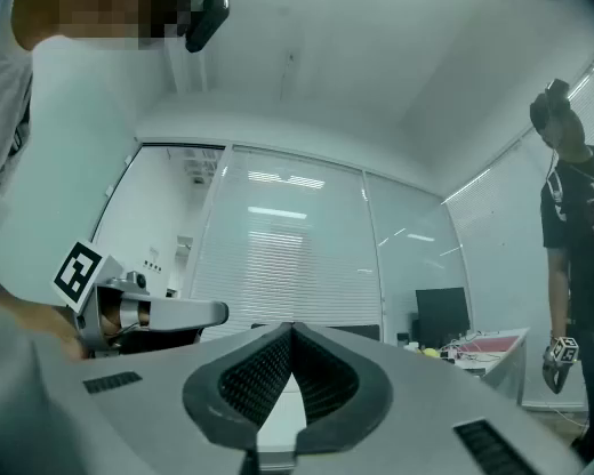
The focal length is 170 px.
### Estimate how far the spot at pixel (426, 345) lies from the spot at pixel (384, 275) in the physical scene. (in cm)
Roughly 58.5 cm

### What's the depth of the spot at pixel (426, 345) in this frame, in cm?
Roughly 90.2 cm

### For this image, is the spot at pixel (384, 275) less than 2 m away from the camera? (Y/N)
Y

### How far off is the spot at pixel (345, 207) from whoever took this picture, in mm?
Roughly 1393 mm

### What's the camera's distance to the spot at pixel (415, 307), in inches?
Roughly 46.7 in

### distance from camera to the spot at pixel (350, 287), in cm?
Roughly 111.2 cm

